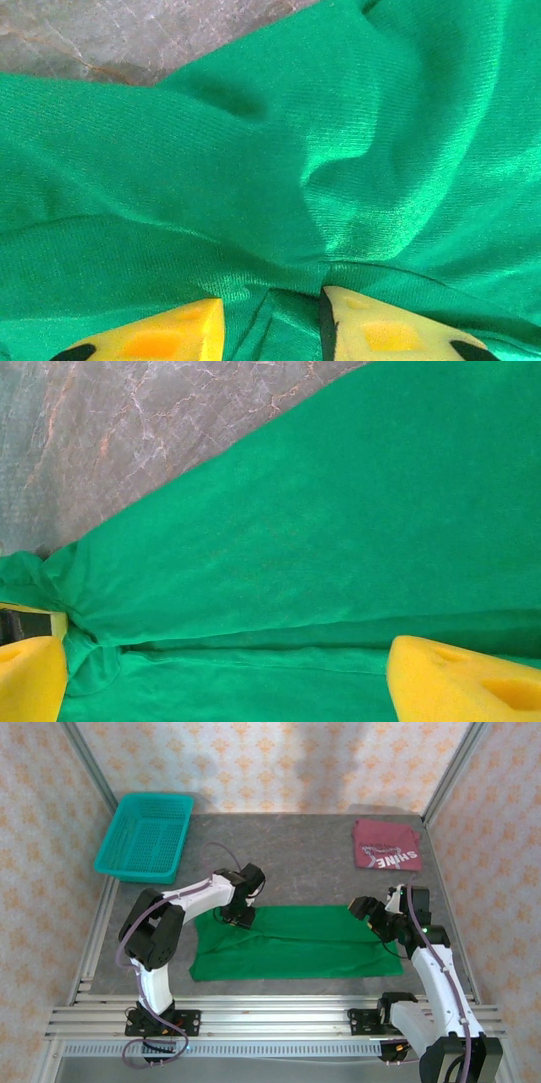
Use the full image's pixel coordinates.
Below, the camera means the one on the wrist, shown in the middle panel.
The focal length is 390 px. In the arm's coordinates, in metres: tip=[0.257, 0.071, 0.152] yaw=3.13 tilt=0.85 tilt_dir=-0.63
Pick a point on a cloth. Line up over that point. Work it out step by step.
Cloth: pixel (321, 531)
Where the gripper would land: (409, 578)
Gap right in the picture ≈ -0.048 m
Gap up in the picture ≈ 0.021 m
Picture right, in the arm's axes = (cos(yaw), sin(yaw)) = (cos(3.13), sin(3.13)) = (-1.000, 0.012)
Picture up, in the arm's axes = (-sin(yaw), cos(yaw)) = (-0.012, -1.000)
Move = gap right · picture right + gap up · picture up = -0.048 · (-1.000, 0.012) + 0.021 · (-0.012, -1.000) = (0.048, -0.022) m
Target = tip + move = (0.257, 0.071) + (0.048, -0.022) = (0.305, 0.049) m
Length of the move = √(0.048² + (-0.022)²) = 0.053 m
Lined up already (within 0.02 m)? 0.053 ≥ 0.02, so no
